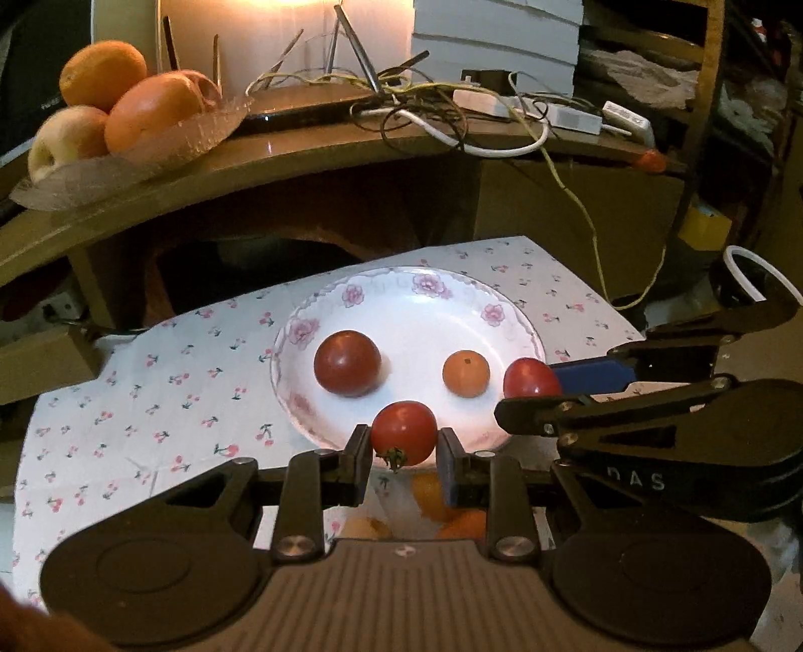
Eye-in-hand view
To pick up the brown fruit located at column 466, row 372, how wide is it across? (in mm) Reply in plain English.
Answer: The physical width of the brown fruit located at column 466, row 372 comes out to 32 mm.
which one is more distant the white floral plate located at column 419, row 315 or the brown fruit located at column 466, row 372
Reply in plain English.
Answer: Looking at the white floral plate located at column 419, row 315 and the brown fruit located at column 466, row 372, the one further back is the white floral plate.
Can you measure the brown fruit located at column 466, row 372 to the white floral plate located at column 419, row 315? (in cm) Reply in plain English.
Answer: As the crow flies, the brown fruit located at column 466, row 372 to the white floral plate located at column 419, row 315 is 8.3 cm.
